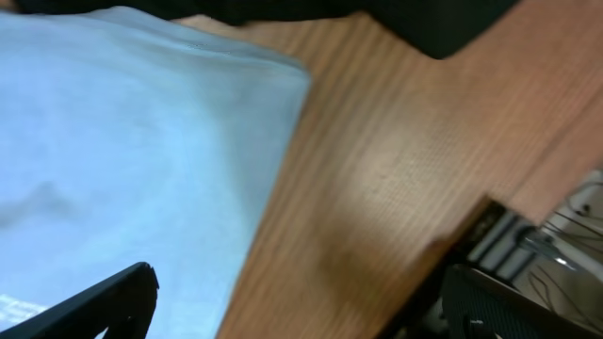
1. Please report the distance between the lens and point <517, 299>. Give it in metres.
approx. 0.068 m
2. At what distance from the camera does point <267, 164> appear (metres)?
approx. 0.222 m
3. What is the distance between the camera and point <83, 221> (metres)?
approx. 0.223 m
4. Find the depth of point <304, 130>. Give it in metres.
approx. 0.217 m
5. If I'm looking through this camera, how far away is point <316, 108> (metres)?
approx. 0.212 m
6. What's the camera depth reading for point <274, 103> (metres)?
approx. 0.208 m
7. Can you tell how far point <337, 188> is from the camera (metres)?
approx. 0.234 m
